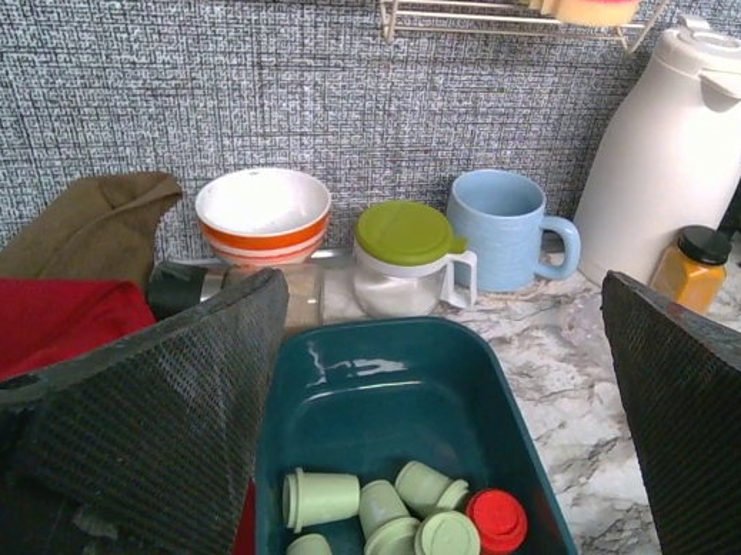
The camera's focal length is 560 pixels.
### Panning which way, right or left, would be a mistake if you want the blue mug centred in the shot?
Left.

### Taking the gripper as zero, is the blue mug's sideways error toward the camera's left or right?
Right.

